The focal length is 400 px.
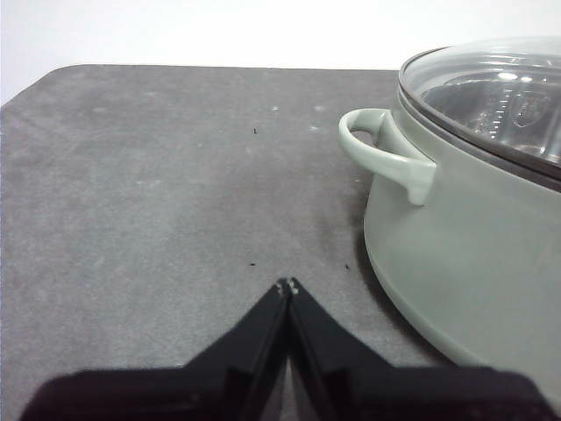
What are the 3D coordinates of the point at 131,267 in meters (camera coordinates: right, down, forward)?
(-0.119, 0.043, 0.304)

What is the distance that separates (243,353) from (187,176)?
349 mm

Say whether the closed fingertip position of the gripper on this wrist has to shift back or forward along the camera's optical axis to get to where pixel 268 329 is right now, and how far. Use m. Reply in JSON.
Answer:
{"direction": "back", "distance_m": 0.038}

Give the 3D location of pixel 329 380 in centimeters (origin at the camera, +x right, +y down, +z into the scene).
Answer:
(0.7, 2.9, 6.8)

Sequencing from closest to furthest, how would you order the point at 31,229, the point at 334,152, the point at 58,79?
the point at 31,229 → the point at 334,152 → the point at 58,79

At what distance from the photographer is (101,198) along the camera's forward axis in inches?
14.84

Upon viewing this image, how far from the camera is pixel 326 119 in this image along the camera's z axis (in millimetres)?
546

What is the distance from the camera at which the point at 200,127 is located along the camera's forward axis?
1.683ft

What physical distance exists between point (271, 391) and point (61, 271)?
261 mm

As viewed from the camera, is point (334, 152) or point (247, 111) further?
point (247, 111)

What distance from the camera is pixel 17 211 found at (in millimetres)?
356

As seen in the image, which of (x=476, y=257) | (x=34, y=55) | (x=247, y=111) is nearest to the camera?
(x=476, y=257)

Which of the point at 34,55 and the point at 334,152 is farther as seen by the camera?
the point at 34,55

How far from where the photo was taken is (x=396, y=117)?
234 millimetres

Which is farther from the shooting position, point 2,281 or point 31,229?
point 31,229

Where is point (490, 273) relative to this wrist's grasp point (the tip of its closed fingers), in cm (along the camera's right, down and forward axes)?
(9.4, 0.2, 5.2)

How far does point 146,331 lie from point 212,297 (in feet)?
0.16

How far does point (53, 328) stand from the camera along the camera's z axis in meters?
0.26

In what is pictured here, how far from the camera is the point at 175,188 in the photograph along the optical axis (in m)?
0.40

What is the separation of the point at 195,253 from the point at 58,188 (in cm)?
17.3

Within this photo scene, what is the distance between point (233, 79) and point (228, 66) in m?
0.08

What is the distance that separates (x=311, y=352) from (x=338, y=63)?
742mm

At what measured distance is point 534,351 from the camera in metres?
0.18

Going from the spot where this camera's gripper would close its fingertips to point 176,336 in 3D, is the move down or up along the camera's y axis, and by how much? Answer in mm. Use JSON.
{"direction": "down", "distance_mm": 54}

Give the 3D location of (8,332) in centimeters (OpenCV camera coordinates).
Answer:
(-17.7, 7.8, 25.3)

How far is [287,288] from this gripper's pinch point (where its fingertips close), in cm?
1.3

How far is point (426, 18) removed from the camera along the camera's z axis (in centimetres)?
71.5
